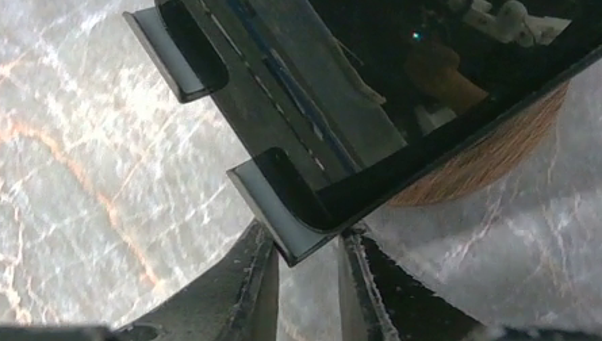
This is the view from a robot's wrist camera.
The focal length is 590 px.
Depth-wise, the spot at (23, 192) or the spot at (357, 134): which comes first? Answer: The spot at (357, 134).
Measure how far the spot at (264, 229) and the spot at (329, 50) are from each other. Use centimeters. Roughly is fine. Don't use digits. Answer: Four centimetres.
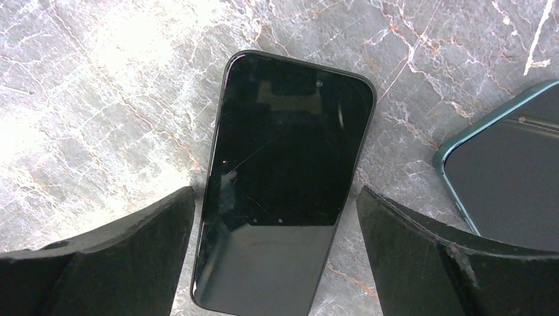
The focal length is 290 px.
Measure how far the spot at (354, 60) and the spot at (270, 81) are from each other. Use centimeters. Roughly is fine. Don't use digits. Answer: Four centimetres.
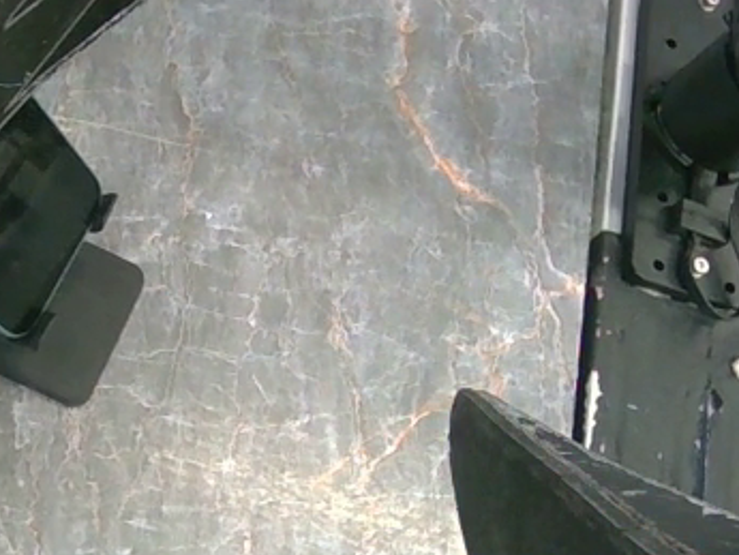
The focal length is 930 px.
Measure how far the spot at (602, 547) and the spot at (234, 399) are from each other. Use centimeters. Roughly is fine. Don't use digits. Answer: Thirty-two centimetres.
